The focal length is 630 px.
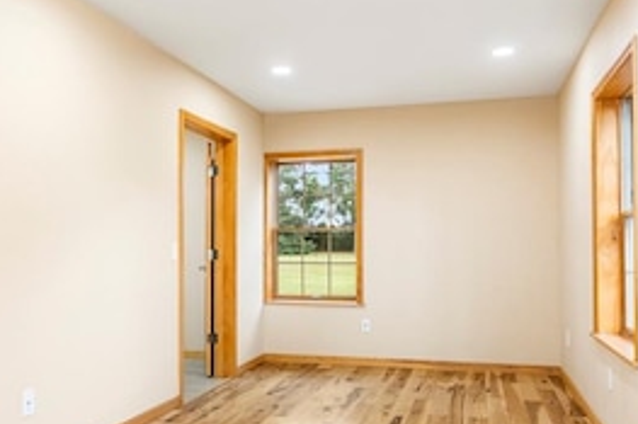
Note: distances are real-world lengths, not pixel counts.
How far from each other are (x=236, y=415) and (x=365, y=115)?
10.3 ft

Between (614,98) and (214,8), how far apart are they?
239cm

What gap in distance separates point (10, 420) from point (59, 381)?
0.36 meters

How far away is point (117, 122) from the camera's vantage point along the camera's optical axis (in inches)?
146

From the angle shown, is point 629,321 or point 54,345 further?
point 629,321

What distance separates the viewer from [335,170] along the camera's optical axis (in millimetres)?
6186

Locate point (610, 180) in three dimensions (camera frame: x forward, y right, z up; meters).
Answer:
(3.88, 1.74, 0.18)

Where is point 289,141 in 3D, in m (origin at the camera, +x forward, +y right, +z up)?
(6.20, -0.31, 0.68)

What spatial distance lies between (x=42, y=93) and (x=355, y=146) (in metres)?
3.46

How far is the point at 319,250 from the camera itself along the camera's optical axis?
6193mm

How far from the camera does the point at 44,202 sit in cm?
305

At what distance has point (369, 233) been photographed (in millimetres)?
6013

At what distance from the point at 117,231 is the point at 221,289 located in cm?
190

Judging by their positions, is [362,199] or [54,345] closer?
[54,345]

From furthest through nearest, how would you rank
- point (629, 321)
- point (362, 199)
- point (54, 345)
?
1. point (362, 199)
2. point (629, 321)
3. point (54, 345)

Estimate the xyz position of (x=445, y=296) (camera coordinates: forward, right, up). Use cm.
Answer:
(581, 114, -79)

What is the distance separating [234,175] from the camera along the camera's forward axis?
5482mm

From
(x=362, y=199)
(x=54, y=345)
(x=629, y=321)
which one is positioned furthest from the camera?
(x=362, y=199)

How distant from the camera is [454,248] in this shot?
19.1 feet

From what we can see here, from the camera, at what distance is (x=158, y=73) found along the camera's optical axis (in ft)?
13.8

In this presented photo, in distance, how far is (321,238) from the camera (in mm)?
6194

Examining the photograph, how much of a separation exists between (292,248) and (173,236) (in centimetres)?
206
